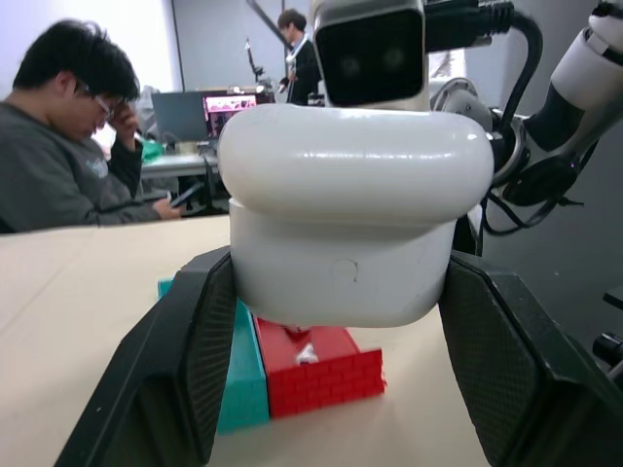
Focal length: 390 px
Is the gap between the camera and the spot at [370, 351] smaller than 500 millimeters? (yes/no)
Yes
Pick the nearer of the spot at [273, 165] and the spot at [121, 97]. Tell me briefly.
The spot at [273, 165], I think.
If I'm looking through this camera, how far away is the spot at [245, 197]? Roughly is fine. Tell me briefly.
Somewhere near 76 millimeters.
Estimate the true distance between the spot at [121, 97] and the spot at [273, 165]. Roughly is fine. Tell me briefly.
Best guess: 970 millimeters.
